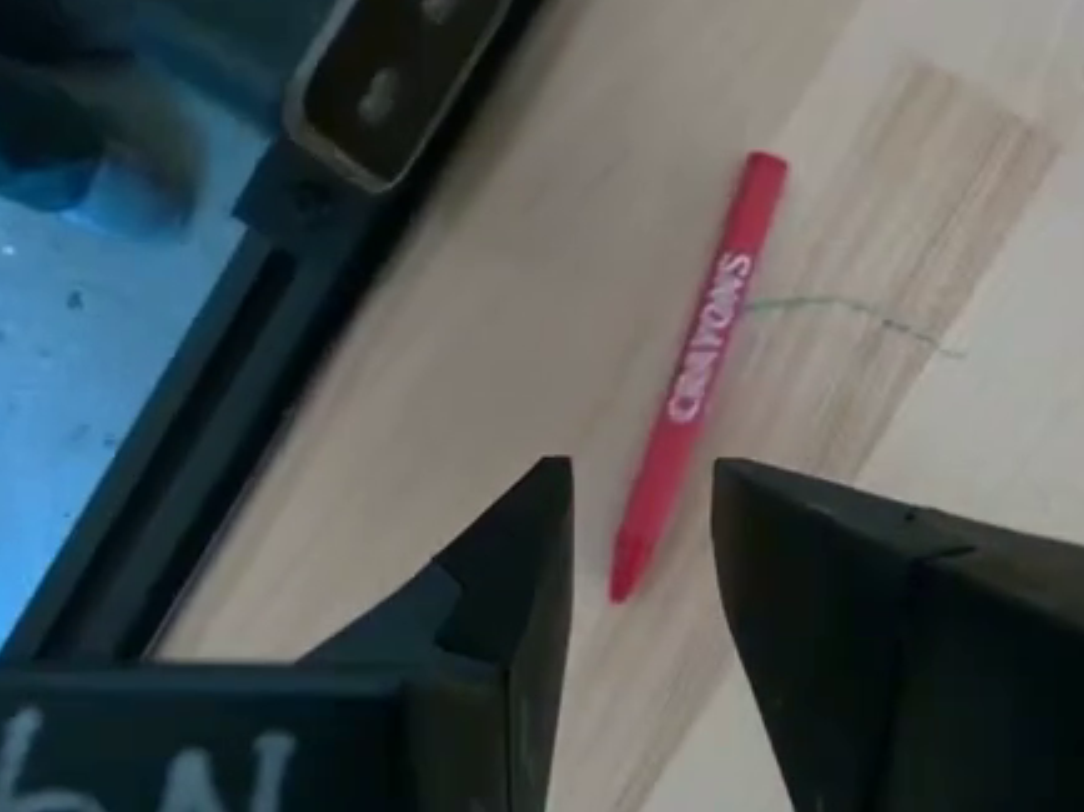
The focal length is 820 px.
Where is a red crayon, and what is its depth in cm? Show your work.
Pixel: (683, 413)
Edge pixels: (616, 601), (773, 156)
Apparent size = √((773 − 616)² + (601 − 156)²) = 472 px
Physical size ≈ 8.8 cm
Distance = focal length × physical size / apparent size = 820 × 8.8 / 472 = 15.3 cm
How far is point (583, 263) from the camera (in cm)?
15.4
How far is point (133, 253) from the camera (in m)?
0.160
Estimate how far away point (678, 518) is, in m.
0.155
